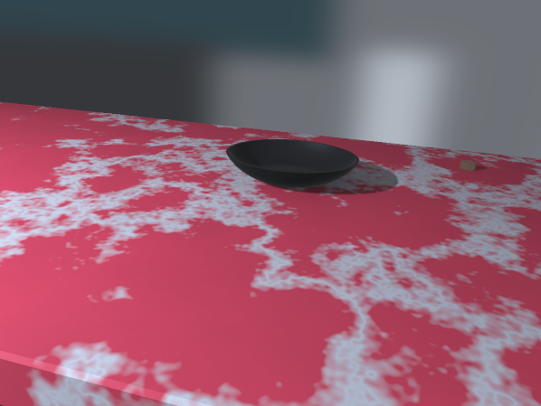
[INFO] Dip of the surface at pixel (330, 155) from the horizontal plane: 46°
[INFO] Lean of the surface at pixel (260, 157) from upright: 55°
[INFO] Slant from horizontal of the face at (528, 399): 0°
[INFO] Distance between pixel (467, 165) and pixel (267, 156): 24 centimetres
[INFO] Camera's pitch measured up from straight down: 69°
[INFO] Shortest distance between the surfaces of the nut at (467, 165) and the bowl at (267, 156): 15 centimetres
